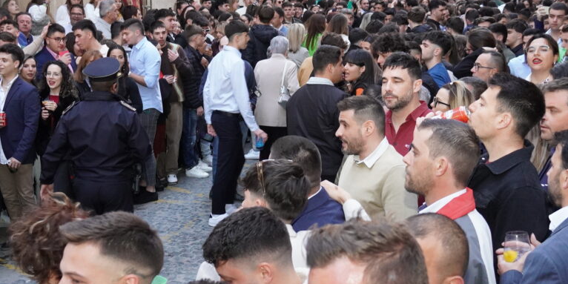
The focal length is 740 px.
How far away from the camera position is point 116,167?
5.71 m

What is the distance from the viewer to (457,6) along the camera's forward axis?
50.6 ft

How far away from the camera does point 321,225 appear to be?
3726 millimetres

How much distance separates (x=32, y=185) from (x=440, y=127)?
461 centimetres

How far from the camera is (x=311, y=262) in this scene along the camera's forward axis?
2.03 metres

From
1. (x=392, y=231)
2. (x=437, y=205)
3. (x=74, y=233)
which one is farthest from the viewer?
(x=437, y=205)

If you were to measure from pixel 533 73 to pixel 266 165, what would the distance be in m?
3.73

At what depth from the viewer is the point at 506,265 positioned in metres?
3.10

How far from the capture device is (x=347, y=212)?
149 inches

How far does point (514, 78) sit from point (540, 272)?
1466 millimetres

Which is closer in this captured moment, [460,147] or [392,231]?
[392,231]

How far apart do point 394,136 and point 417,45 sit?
7.49 feet

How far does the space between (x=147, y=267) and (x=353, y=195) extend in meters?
1.94

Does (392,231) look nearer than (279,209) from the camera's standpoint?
Yes

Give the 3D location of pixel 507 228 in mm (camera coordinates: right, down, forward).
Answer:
(1045, 402, 3486)

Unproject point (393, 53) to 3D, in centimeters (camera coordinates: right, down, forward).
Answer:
(78, -63, 529)

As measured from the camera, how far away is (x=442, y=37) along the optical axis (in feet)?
24.0

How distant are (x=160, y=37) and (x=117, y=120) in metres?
3.00

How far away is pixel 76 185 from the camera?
5.71 metres

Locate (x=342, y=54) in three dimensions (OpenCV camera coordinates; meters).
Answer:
(0.61, -0.91, 7.69)

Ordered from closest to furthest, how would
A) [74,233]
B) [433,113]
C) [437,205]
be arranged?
1. [74,233]
2. [437,205]
3. [433,113]

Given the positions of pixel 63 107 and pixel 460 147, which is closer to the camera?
pixel 460 147

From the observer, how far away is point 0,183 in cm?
683
